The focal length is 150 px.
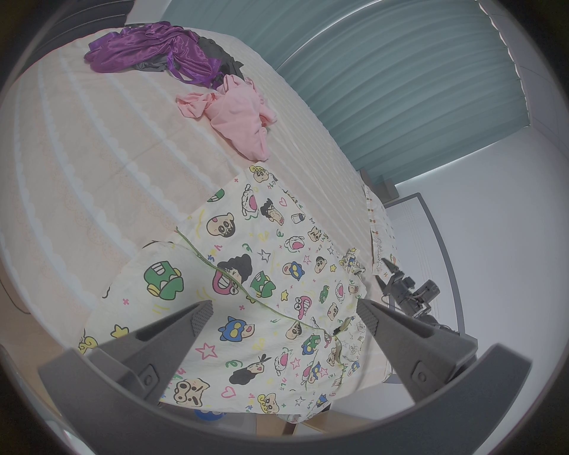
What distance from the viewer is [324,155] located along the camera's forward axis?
72.8 centimetres

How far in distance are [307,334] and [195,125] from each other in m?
0.478

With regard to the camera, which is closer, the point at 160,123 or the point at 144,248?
the point at 144,248

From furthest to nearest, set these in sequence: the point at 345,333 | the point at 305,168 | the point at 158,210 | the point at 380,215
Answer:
the point at 380,215 → the point at 305,168 → the point at 345,333 → the point at 158,210

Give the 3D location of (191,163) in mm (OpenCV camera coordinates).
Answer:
(-154, -108, 223)

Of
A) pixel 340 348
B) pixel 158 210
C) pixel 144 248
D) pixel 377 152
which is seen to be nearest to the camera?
pixel 144 248

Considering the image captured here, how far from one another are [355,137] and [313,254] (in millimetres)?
1457

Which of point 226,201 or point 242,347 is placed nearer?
point 242,347

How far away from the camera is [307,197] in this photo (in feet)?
1.465

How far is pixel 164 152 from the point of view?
193mm

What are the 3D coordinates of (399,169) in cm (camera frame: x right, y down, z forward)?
(127.8, -63.2, 138.2)

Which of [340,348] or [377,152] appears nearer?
[340,348]

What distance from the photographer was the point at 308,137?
2.171 feet

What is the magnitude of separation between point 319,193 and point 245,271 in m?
0.388

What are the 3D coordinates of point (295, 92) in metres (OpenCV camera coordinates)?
(0.087, -0.949, 0.868)

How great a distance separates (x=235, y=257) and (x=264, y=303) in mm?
90

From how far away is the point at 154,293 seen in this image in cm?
13.4

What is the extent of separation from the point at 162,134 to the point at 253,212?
0.218 metres

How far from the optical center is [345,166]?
3.312ft

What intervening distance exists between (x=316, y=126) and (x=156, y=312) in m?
1.101

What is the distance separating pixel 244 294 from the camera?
214mm

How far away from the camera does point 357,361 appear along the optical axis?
35.9 centimetres

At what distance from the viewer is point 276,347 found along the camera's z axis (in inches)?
8.43
